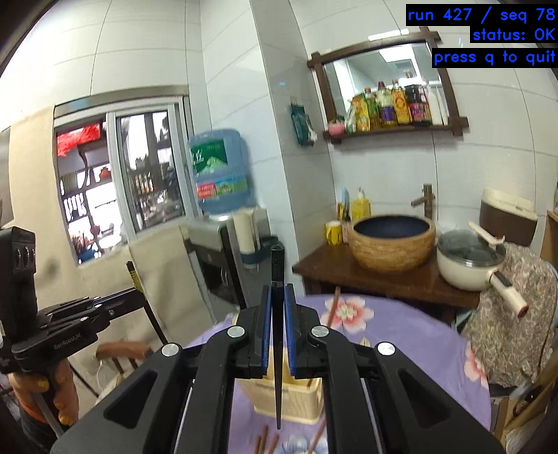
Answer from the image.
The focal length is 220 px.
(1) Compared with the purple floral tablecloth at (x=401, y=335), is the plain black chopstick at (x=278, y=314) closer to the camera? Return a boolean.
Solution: True
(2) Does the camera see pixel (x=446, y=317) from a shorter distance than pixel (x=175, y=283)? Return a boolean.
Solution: True
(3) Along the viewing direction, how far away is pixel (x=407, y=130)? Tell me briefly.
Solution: Pixel (x=407, y=130) appears at a camera distance of 0.764 m.
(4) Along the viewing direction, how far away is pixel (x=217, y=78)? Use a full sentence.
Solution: From the viewpoint of this photo, pixel (x=217, y=78) is 0.956 m away.
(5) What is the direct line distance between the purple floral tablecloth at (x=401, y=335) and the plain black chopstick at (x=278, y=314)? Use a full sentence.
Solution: Measured point to point, the purple floral tablecloth at (x=401, y=335) and the plain black chopstick at (x=278, y=314) are 0.487 m apart.
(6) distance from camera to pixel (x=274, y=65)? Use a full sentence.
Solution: Relative to the camera, pixel (x=274, y=65) sits at a depth of 0.785 m.
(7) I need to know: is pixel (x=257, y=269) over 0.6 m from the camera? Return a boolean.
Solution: True
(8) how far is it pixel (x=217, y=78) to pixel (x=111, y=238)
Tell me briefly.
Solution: The distance from pixel (x=217, y=78) to pixel (x=111, y=238) is 1.070 m.
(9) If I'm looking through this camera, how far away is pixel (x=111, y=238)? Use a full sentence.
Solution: Seen from the camera, pixel (x=111, y=238) lies at a depth of 0.887 m.
